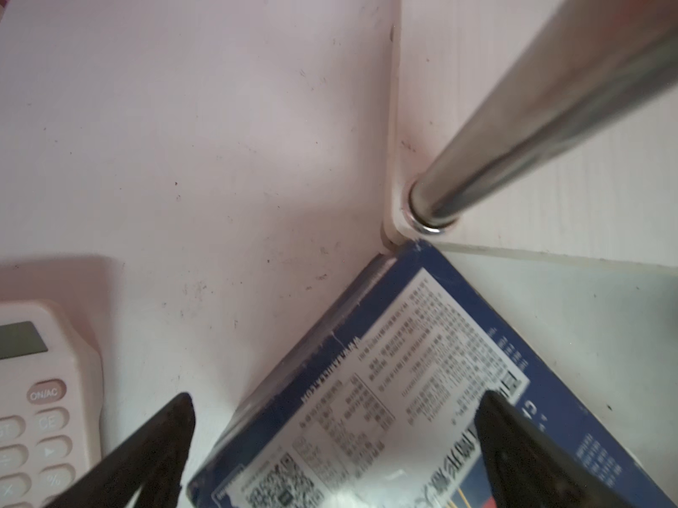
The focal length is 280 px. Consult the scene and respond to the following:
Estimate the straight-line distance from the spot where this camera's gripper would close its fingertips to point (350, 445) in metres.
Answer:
0.031

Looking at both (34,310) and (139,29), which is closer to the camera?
(34,310)

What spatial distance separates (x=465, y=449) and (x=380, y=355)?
0.051 m

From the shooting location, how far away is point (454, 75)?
0.524ft

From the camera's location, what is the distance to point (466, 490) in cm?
11.9

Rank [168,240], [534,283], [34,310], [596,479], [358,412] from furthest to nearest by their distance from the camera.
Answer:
[534,283] > [168,240] > [34,310] > [358,412] > [596,479]

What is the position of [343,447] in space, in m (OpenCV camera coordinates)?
(0.002, 0.073, 0.115)

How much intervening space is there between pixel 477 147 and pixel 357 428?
0.108 meters

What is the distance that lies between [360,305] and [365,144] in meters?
0.135

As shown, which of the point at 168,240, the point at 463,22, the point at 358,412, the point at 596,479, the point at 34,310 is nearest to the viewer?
the point at 596,479

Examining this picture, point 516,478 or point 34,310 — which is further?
point 34,310

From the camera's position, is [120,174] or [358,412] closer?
[358,412]

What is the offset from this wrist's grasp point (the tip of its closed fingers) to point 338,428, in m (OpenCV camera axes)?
(0.002, 0.017, 0.020)

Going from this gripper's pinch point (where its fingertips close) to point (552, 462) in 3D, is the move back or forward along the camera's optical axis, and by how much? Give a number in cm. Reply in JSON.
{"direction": "back", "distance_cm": 2.8}

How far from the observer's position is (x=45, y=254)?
0.597 feet

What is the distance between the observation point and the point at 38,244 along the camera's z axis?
182mm

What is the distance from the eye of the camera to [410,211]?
5.56 inches

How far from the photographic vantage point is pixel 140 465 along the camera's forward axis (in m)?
0.072

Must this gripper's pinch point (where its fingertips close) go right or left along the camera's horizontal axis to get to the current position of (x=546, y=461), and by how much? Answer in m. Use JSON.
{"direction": "right", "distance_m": 0.050}

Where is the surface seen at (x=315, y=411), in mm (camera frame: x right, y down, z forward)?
(-10, 59, 116)

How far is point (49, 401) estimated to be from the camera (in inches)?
5.80

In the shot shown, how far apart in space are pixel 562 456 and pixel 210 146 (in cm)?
23.2

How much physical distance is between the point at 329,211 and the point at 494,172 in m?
0.126

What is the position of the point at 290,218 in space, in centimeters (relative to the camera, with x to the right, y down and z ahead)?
(-3.4, -2.4, 20.1)

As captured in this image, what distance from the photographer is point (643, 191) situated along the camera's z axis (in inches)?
6.29

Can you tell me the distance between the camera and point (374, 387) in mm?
120

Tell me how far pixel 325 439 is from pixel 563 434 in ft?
0.336
